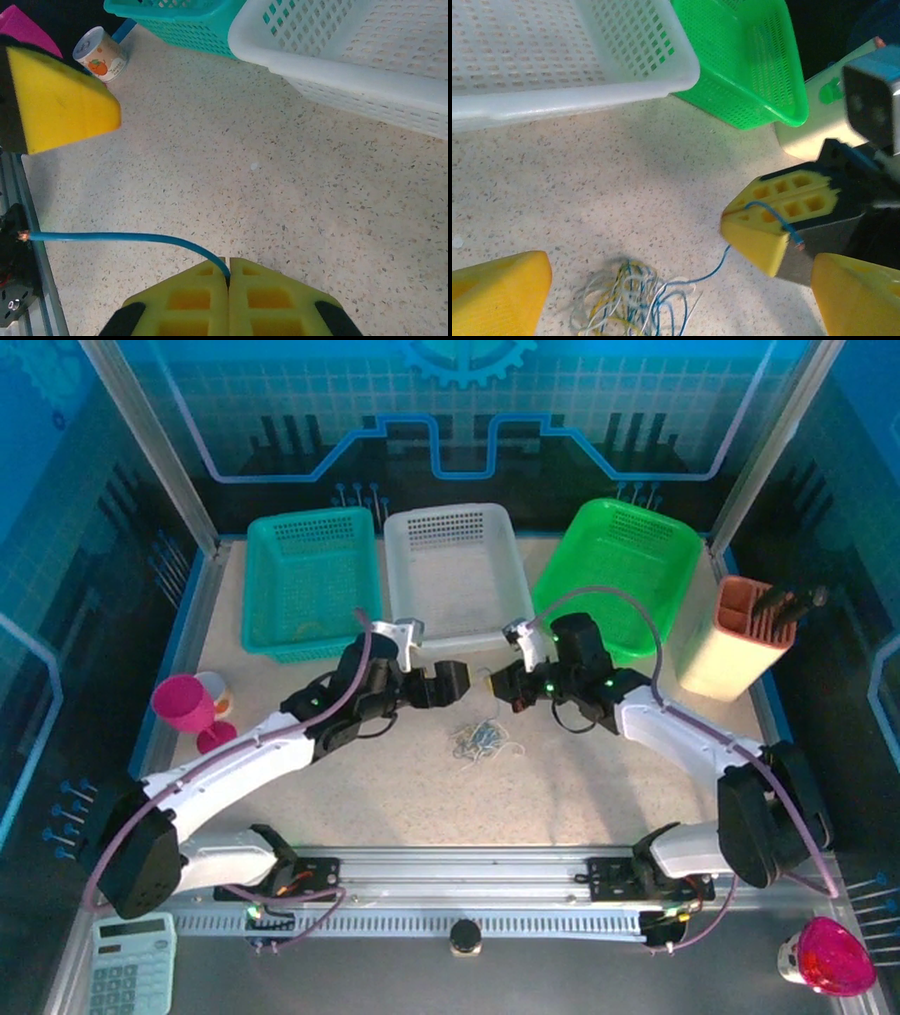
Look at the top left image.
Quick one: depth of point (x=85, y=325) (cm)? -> 30 cm
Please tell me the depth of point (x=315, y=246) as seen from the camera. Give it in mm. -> 225 mm
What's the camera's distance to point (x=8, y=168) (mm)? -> 551 mm
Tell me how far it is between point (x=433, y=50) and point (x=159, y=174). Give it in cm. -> 31 cm
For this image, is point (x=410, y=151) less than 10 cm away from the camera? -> no
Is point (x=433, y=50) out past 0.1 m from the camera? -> yes
